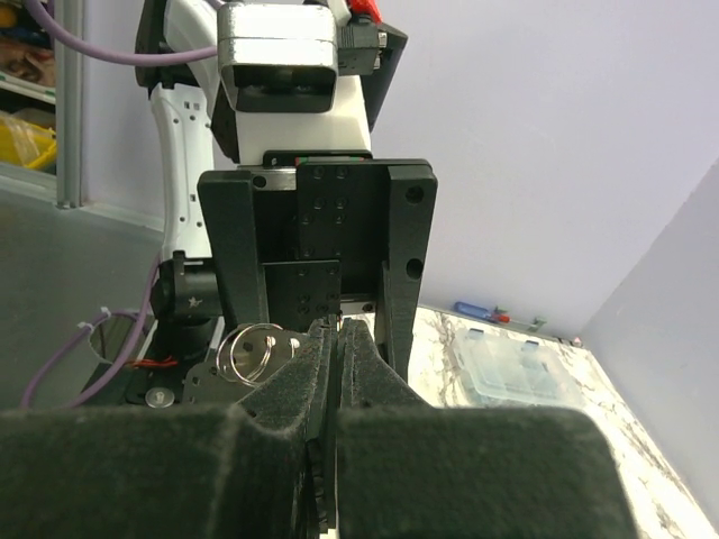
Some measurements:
The distance between the lens and the spot at pixel [260, 85] is 164 mm.
Measured from the camera, the farther of the spot at pixel [229, 387] and the spot at pixel [357, 400] is the spot at pixel [229, 387].
The camera sees the spot at pixel [180, 190] at a depth of 473 mm.
As for the spot at pixel [296, 39] and the spot at pixel [599, 78], the farther away is the spot at pixel [599, 78].
A straight line from the spot at pixel [357, 400] to the spot at pixel [260, 85] would be 132 mm long.
The distance separating the spot at pixel [24, 249] and the spot at pixel [229, 387] is roughly 610 mm.
As the crow flies, the spot at pixel [296, 39] to the spot at pixel [599, 78] is 708 mm.
